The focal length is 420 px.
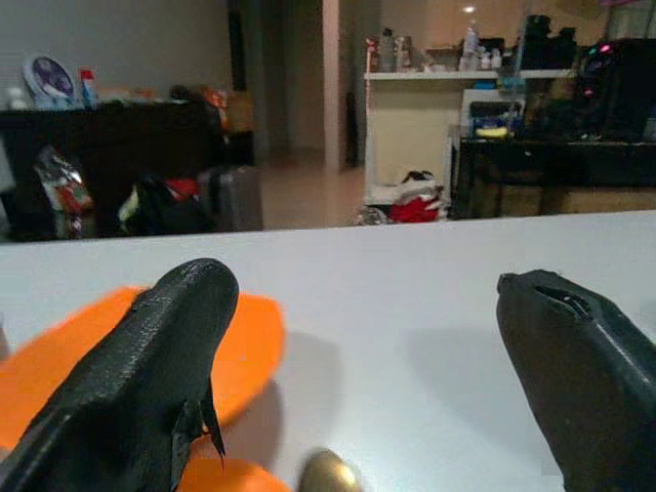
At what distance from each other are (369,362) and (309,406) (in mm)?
69

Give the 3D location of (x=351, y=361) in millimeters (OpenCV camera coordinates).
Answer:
(18, 96, 353)

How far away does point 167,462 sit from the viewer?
6.7 centimetres

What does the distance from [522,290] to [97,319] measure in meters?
0.31

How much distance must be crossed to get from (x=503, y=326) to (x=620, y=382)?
3.5 cm

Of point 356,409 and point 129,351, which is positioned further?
point 356,409

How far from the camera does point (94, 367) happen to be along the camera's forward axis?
0.06m

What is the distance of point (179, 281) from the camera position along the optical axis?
8.0 centimetres

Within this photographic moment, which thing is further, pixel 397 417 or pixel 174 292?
pixel 397 417

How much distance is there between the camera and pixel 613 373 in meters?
0.07

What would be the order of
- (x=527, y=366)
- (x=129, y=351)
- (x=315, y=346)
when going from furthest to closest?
(x=315, y=346)
(x=527, y=366)
(x=129, y=351)

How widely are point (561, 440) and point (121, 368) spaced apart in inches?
3.01

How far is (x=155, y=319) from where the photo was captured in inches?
2.69

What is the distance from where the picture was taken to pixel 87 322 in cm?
30.7

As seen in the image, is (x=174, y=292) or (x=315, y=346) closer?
(x=174, y=292)

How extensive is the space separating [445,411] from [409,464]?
0.05 meters

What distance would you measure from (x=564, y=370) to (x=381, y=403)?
0.25 meters

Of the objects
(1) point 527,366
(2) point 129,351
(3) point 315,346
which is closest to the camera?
(2) point 129,351

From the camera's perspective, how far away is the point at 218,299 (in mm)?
88

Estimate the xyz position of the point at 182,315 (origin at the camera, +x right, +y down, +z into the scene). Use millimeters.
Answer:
(-26, 12, 73)

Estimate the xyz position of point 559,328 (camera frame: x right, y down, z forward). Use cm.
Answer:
(4.2, 1.5, 7.7)

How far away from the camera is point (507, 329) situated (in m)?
0.10

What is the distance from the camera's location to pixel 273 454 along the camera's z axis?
26.7cm
